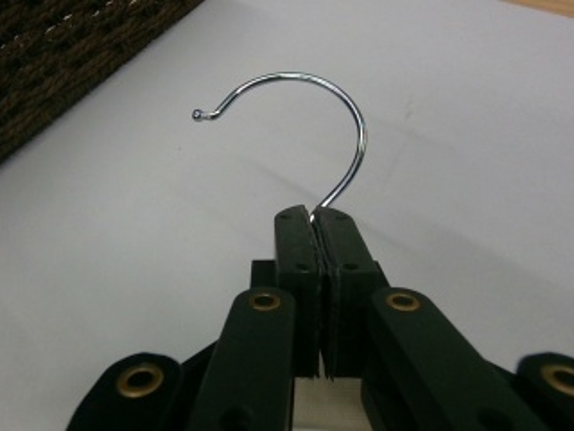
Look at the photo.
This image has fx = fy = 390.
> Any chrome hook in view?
Yep.
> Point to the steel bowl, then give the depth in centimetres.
There isn't a steel bowl in this view.
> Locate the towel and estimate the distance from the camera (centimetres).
I'd need a view that shows the towel, and this one doesn't.
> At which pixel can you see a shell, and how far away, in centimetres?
I can't find the shell in this picture.
